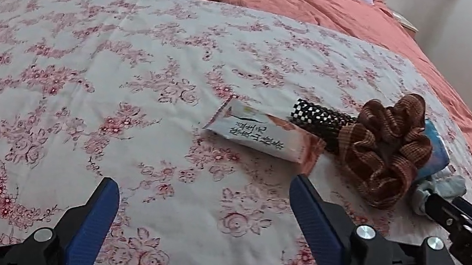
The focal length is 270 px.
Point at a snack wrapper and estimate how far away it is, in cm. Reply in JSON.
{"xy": [263, 132], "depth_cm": 19.9}
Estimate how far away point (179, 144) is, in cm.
20.1
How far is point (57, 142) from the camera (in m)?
0.181
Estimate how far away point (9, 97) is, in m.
0.202
